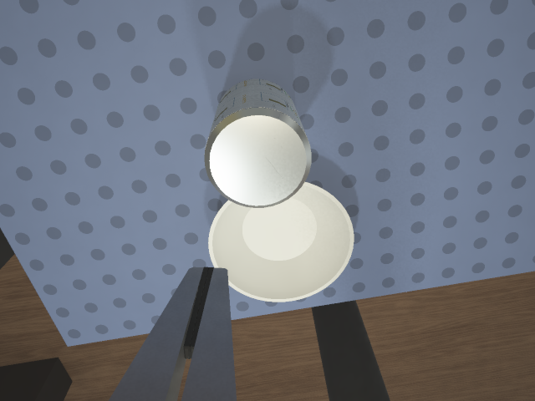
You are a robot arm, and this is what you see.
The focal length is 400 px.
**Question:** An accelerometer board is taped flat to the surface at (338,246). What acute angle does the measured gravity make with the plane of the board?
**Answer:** 43°.

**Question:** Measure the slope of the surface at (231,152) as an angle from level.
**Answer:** 0°.

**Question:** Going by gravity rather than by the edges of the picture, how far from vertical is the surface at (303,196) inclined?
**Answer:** 47°.

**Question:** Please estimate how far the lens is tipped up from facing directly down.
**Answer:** 27°.

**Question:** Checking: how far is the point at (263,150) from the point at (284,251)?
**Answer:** 7.3 inches.

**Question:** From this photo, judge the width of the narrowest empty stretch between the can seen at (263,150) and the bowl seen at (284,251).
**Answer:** 0.4 inches.

